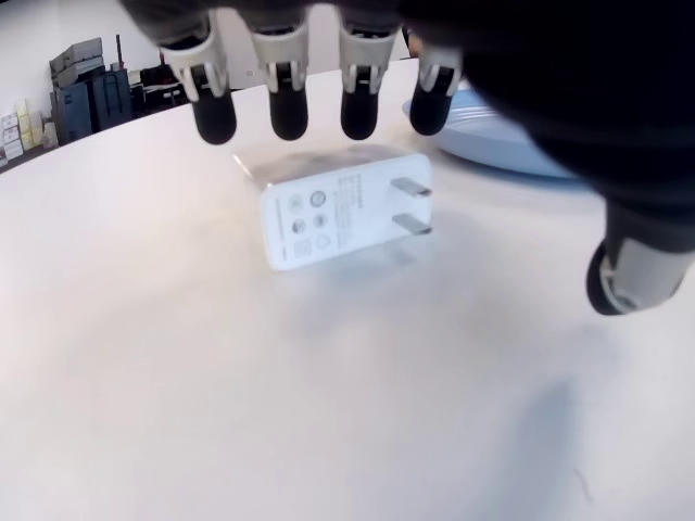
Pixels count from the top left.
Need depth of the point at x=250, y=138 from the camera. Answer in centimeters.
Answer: Maybe 33.9 centimeters.
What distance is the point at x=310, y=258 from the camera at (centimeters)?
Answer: About 16.3 centimeters.
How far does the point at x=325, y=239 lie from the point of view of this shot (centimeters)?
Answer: Approximately 16.3 centimeters.
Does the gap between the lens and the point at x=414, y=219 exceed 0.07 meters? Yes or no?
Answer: yes
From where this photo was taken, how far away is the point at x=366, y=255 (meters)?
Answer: Somewhere near 0.170 meters.
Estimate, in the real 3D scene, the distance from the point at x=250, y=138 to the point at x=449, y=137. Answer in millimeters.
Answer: Somewhere around 163 millimeters.
